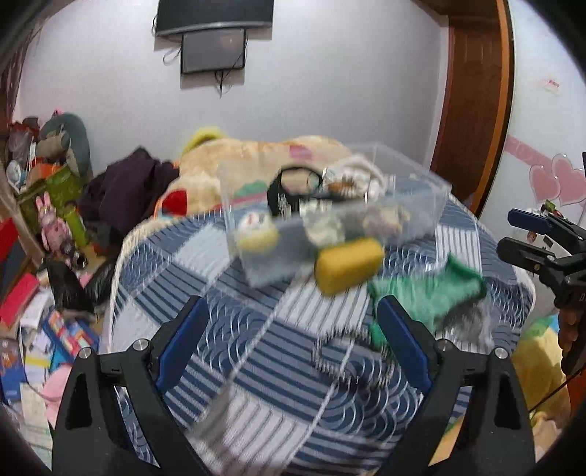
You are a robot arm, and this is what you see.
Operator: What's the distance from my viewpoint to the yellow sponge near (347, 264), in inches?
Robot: 8
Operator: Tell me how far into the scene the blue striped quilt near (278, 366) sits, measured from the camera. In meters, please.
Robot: 0.16
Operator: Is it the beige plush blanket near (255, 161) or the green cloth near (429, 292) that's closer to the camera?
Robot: green cloth
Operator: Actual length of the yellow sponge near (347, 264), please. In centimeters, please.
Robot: 7
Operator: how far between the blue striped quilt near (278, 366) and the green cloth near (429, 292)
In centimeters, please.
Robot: 14
